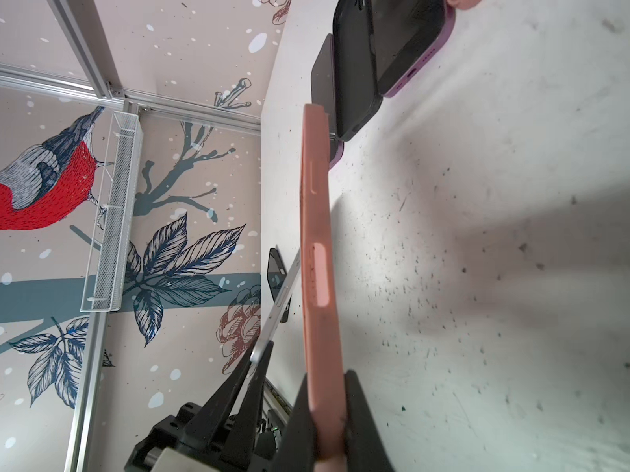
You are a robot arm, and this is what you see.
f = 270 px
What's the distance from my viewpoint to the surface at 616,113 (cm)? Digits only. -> 8.5
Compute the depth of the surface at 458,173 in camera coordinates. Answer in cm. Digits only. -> 14.6
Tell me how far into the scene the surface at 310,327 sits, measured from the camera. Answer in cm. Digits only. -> 8.2
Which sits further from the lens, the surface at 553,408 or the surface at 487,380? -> surface at 487,380
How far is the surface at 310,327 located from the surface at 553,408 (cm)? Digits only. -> 10.5
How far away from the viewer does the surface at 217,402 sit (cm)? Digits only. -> 20.6
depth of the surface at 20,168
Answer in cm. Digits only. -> 67.8
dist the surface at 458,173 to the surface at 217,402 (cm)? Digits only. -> 22.4
